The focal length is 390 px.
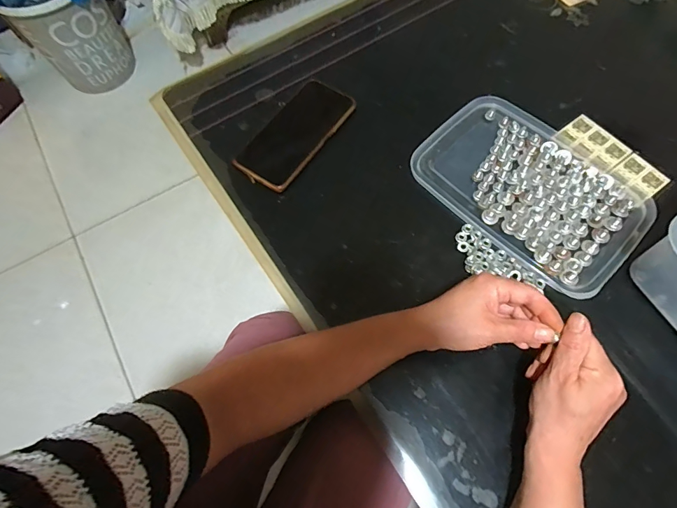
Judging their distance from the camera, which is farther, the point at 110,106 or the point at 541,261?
the point at 110,106

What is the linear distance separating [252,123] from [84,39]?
688 mm

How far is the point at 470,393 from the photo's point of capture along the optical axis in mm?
366

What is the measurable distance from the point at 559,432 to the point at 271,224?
32.8 cm

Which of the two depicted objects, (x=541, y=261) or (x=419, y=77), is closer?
(x=541, y=261)

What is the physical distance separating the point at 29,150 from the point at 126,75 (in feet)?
0.994

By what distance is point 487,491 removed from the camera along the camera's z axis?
1.092 ft

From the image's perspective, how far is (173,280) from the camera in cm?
85.2

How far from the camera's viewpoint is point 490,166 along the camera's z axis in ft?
1.472

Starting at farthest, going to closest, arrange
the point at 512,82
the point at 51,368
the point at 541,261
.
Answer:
the point at 51,368, the point at 512,82, the point at 541,261

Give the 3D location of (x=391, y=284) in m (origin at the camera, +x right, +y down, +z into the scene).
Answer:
(0.056, 0.032, 0.411)

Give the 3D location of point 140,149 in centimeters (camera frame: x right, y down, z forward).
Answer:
(-51.0, -26.9, 99.7)

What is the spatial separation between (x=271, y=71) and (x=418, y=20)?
23.0 centimetres

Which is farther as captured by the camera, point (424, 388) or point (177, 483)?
point (424, 388)

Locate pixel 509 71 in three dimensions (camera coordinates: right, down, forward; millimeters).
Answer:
(229, -244, 519)

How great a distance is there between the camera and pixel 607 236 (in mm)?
410

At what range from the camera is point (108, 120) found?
99.0 cm

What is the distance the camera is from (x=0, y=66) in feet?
3.193

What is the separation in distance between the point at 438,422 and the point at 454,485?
0.052 m

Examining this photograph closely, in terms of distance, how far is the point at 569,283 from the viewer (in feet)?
1.295

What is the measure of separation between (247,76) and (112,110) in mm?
672

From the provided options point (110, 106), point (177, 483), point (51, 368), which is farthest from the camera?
point (110, 106)

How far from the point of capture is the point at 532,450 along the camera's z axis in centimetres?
30.5
